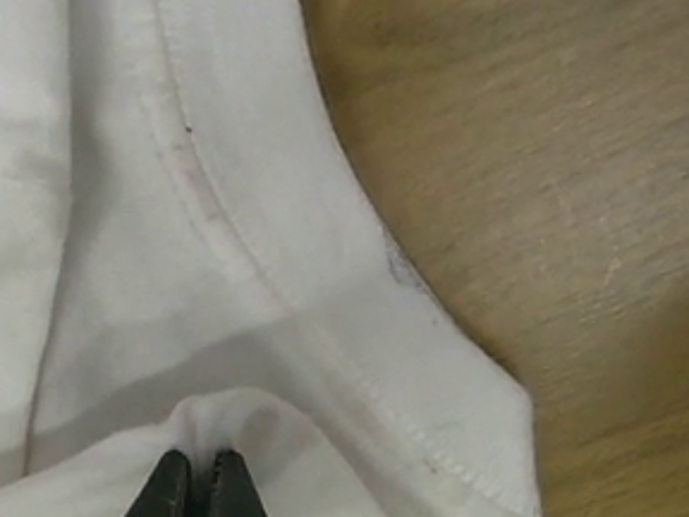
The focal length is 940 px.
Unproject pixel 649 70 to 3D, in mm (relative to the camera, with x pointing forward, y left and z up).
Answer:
(158, -48, 29)

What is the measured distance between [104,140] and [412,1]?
0.180 ft

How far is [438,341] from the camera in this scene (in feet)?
0.555

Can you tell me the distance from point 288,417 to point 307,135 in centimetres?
5.1

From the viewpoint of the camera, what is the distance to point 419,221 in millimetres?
165

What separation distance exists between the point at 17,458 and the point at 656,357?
121mm

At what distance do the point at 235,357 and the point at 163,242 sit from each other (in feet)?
0.081

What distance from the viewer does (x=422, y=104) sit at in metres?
0.158

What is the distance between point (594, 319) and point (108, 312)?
87 mm

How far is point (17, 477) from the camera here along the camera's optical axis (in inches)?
6.95

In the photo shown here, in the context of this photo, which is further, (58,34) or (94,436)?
(94,436)

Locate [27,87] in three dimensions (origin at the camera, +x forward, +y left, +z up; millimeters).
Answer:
(153, 52, 28)

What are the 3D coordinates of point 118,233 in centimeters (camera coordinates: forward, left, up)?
(16.3, 4.0, 0.4)

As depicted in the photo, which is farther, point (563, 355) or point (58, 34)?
point (563, 355)

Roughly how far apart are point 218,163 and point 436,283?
44 mm

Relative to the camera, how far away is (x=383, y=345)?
0.556 feet

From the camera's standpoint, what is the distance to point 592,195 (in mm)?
164

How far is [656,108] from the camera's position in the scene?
0.160 meters

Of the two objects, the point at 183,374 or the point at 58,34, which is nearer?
the point at 58,34

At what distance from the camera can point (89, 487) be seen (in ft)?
0.556

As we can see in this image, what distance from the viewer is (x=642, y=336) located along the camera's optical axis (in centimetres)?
17.3
